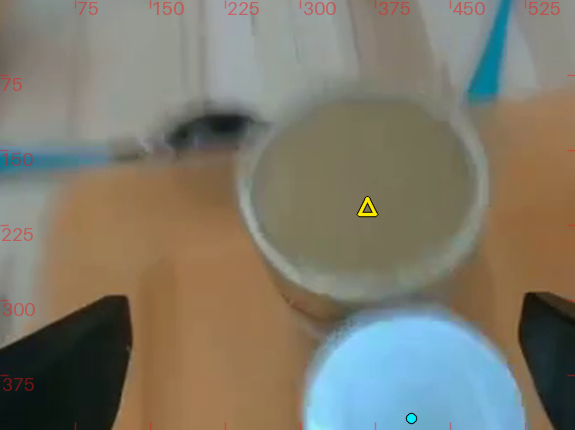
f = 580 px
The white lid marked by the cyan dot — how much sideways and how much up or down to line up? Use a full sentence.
The gripper is lined up with the white lid marked by the cyan dot once it moves 1 inch to the right and 1 inch down.
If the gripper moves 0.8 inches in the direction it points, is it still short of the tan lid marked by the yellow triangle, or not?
Yep.
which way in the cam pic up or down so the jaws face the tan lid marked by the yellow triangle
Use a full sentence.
In the camera picture, the jaws need to travel toward the tan lid marked by the yellow triangle by going up.
